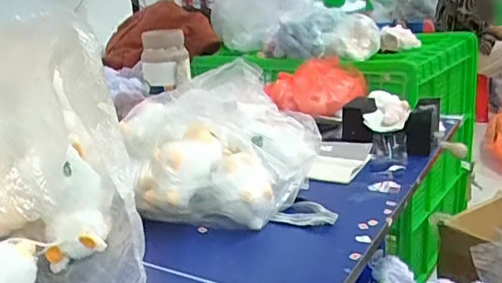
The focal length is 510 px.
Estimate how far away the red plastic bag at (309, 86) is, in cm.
106.3
